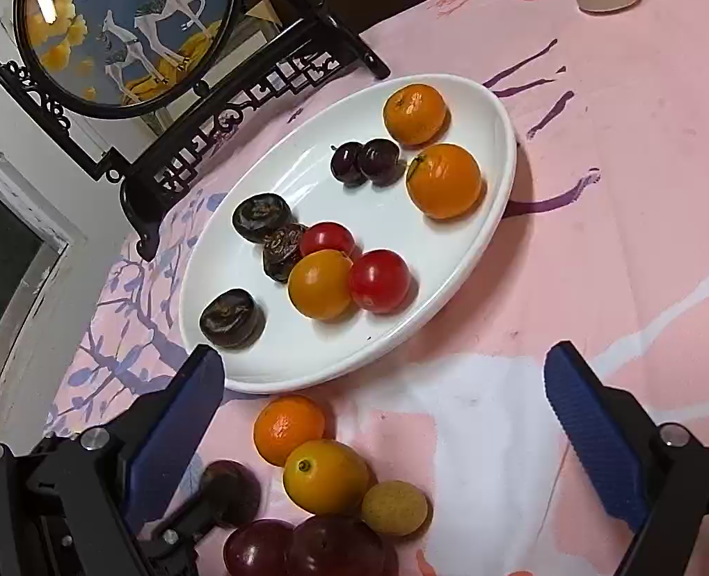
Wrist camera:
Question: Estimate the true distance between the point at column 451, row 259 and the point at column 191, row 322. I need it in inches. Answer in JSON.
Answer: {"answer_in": 7.1}

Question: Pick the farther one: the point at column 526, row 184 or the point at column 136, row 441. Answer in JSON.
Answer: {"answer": "point at column 526, row 184"}

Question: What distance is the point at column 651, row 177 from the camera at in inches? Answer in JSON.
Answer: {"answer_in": 6.6}

